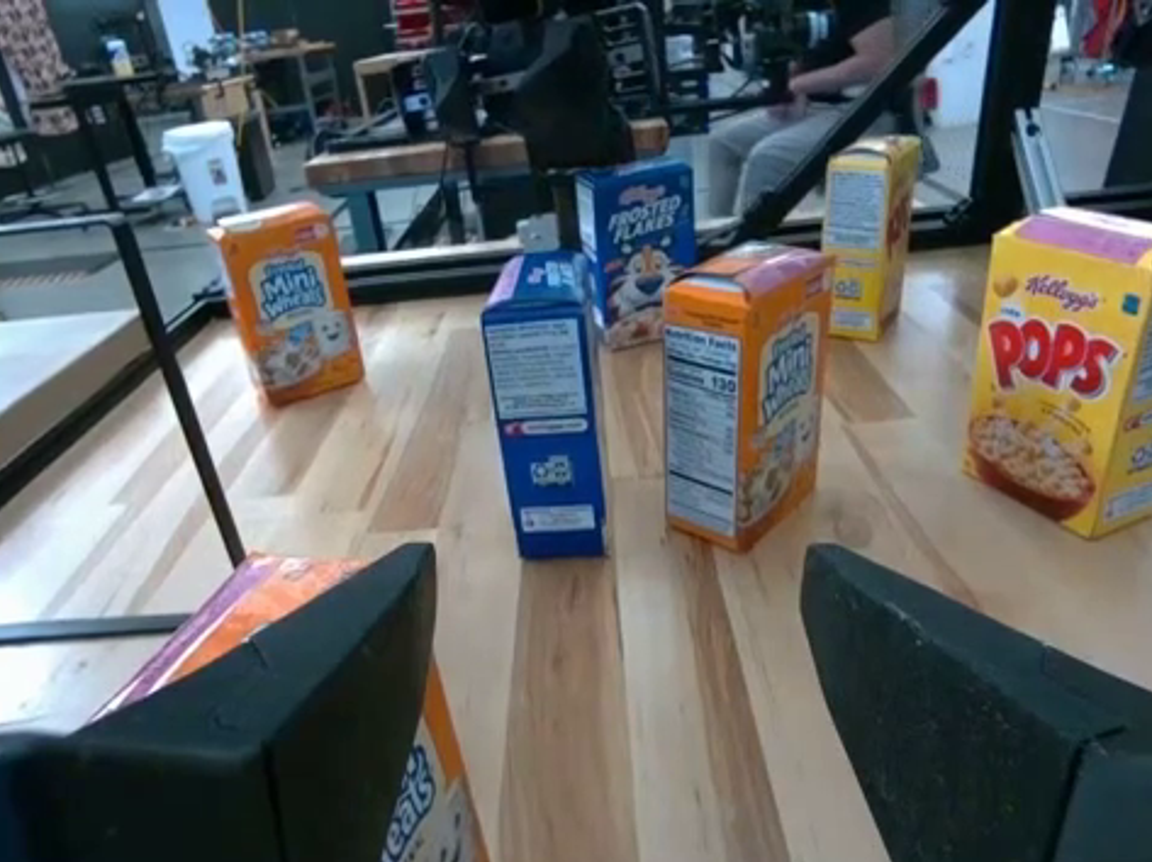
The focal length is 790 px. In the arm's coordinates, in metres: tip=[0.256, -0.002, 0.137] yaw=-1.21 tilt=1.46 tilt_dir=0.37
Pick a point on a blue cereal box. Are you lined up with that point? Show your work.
Blue cereal box: at (544, 381)
Going straight down, the gripper lands: below the picture
Error right in the picture ≈ -0.023 m
Error up in the picture ≈ 0.213 m
Picture right, in the arm's axes = (cos(yaw), sin(yaw)) = (cos(-1.21), sin(-1.21)) = (0.353, -0.936)
Picture up, in the arm's axes = (-sin(yaw), cos(yaw)) = (0.936, 0.353)
Move = error right × picture right + error up × picture up = -0.023 × (0.353, -0.936) + 0.213 × (0.936, 0.353) = (0.191, 0.097) m
Target = tip + move = (0.256, -0.002) + (0.191, 0.097) = (0.447, 0.095) m
Length of the move = √(0.191² + 0.097²) = 0.214 m
Lined up (within 0.02 m)? 0.214 ≥ 0.02, so no
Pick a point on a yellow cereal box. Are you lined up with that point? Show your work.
Yellow cereal box: at (1106, 283)
Going straight down, the gripper lands: below the picture
Error right in the picture ≈ 0.198 m
Error up in the picture ≈ 0.208 m
Picture right, in the arm's axes = (cos(yaw), sin(yaw)) = (cos(-1.21), sin(-1.21)) = (0.353, -0.936)
Picture up, in the arm's axes = (-sin(yaw), cos(yaw)) = (0.936, 0.353)
Move = error right × picture right + error up × picture up = 0.198 × (0.353, -0.936) + 0.208 × (0.936, 0.353) = (0.265, -0.112) m
Target = tip + move = (0.256, -0.002) + (0.265, -0.112) = (0.521, -0.114) m
Length of the move = √(0.265² + (-0.112)²) = 0.288 m
Lined up (within 0.02 m)? 0.288 ≥ 0.02, so no
